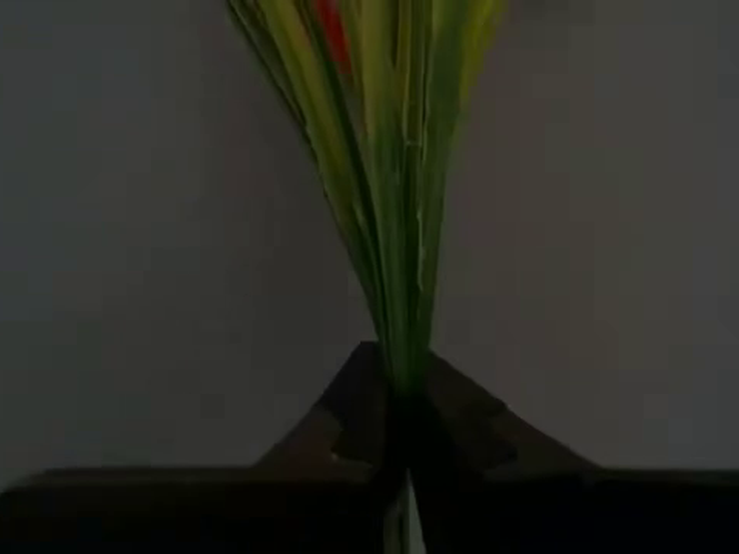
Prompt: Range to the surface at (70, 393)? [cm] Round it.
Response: Depth: 12 centimeters.

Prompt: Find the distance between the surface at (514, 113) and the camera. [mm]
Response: Depth: 143 millimeters.

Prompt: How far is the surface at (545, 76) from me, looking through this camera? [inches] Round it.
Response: 6 inches or so.

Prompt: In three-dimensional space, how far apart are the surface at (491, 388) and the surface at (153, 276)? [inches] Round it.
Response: Close to 4 inches.

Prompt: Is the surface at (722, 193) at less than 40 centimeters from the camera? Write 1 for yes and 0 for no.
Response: 1

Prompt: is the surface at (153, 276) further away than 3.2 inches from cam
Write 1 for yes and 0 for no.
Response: 1

